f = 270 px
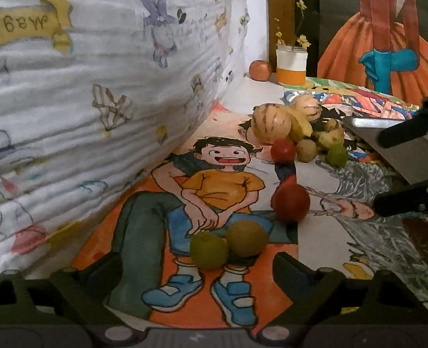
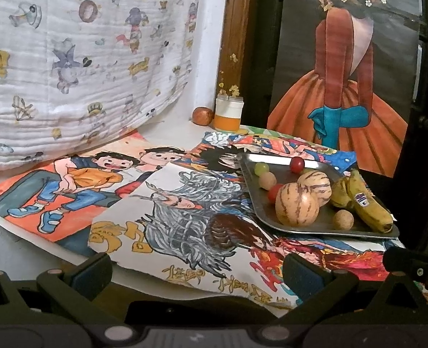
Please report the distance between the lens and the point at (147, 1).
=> 0.411 m.
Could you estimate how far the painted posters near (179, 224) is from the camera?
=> 0.255 m.
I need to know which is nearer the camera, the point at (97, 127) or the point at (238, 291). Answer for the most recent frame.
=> The point at (238, 291).
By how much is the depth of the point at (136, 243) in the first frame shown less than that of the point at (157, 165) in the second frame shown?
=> 0.251 m.
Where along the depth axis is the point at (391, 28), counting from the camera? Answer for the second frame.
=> 0.786 m.
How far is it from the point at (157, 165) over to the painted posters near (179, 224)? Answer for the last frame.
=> 0.199 m.
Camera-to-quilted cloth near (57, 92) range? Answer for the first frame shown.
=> 0.110 m.
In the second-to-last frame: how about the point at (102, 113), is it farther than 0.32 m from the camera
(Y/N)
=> N.
